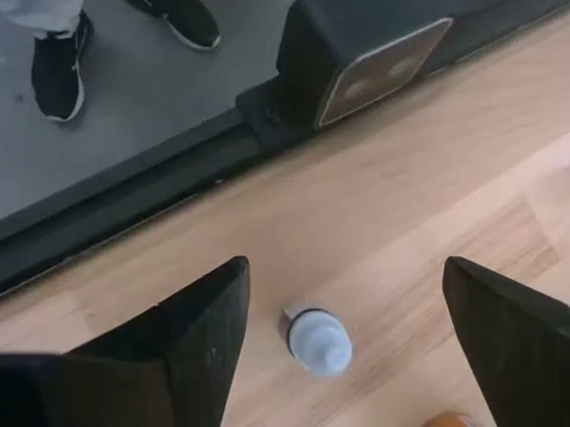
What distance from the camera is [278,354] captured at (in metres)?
0.15

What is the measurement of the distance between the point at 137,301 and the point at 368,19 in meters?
0.12

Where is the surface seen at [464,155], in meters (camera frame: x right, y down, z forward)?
(0.080, -0.026, 0.168)

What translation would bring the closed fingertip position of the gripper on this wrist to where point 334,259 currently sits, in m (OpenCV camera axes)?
(0.004, 0.000, 0.046)

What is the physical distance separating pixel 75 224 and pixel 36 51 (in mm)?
821

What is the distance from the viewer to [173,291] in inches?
3.17

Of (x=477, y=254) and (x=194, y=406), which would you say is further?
(x=477, y=254)

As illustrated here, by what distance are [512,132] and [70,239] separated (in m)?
0.19

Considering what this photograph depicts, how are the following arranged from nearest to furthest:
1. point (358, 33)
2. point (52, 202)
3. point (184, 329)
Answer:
point (184, 329)
point (358, 33)
point (52, 202)

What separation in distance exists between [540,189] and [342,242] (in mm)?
98

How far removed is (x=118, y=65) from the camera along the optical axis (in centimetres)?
82.7

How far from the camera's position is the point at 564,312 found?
71mm

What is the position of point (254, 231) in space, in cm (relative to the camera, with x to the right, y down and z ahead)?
(-1.2, 0.7, 15.2)

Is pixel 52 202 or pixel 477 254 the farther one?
pixel 477 254

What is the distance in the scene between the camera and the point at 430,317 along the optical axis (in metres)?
0.16

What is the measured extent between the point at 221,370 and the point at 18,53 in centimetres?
96.0

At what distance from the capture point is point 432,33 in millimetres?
115

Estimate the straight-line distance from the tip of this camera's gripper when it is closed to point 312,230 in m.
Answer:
0.05

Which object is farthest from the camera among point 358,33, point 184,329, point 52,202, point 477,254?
point 477,254

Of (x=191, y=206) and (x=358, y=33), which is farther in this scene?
(x=191, y=206)

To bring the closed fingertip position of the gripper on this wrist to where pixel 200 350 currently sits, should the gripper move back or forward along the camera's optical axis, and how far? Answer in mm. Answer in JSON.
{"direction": "back", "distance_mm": 27}

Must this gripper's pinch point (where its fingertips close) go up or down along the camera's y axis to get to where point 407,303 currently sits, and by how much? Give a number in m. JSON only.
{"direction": "down", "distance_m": 0.019}

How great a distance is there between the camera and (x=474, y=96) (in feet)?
0.57

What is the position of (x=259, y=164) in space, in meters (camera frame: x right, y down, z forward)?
(-0.010, -0.020, 0.156)

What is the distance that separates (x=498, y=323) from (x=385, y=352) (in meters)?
0.08

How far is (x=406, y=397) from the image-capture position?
0.499 feet

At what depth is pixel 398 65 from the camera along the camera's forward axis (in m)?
0.13
